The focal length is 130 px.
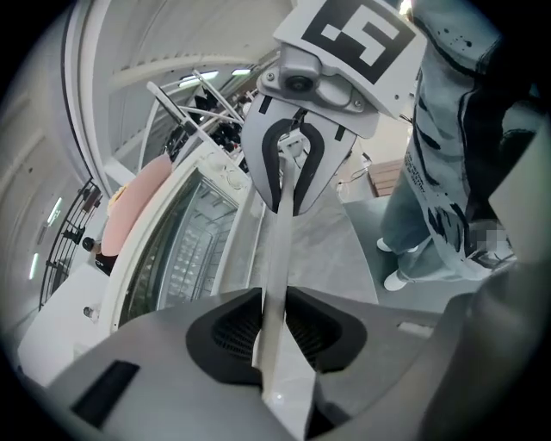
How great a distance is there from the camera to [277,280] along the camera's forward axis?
0.352 ft

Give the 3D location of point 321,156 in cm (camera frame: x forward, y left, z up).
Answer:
(10.3, -4.0, 5.7)

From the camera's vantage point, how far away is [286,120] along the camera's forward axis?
0.09 m

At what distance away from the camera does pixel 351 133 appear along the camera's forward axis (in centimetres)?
8.7

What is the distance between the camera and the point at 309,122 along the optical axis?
0.298 feet

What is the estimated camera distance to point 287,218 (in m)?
0.12

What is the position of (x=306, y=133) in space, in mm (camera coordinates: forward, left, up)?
(99, -28, 77)

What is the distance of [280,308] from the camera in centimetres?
9.8

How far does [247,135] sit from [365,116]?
102 millimetres

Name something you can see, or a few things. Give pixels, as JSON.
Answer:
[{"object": "glass door", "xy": [184, 250]}]

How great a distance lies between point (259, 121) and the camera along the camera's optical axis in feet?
0.31

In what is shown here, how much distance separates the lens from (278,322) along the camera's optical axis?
0.10 metres

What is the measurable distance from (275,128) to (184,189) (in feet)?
0.69

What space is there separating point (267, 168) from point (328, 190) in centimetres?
25.9
